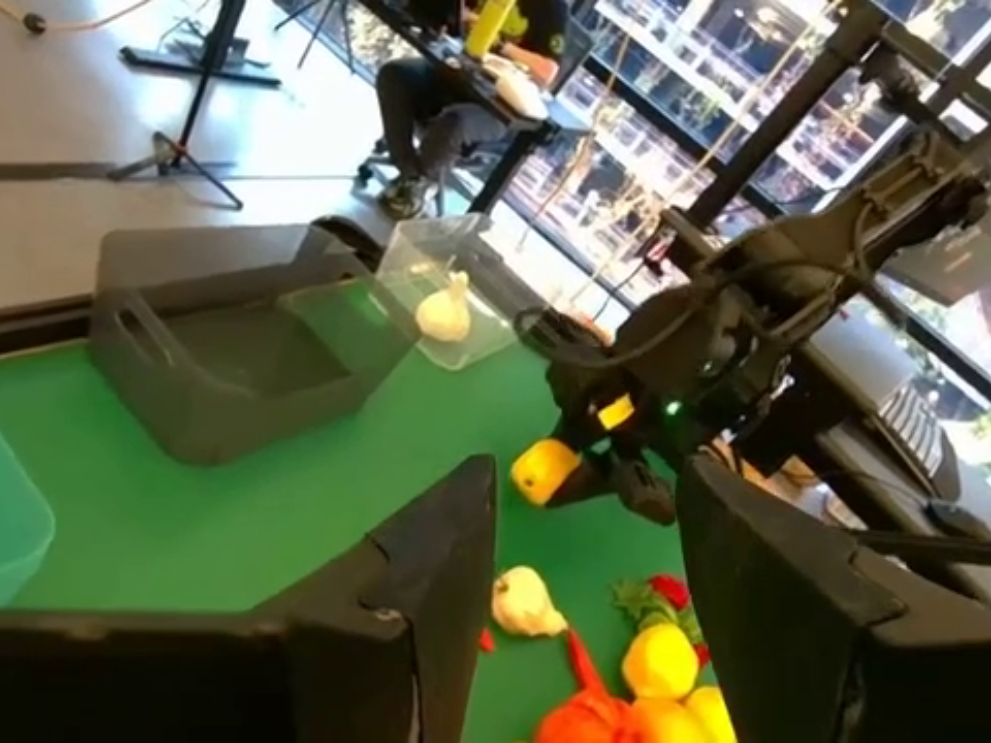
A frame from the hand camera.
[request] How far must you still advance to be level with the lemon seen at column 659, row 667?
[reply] 27.3cm
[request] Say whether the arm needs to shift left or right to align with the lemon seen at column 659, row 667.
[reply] right
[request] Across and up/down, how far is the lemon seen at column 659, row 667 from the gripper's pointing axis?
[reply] right 8.9cm, then down 29.4cm
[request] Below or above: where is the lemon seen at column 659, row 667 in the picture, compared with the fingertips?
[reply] below
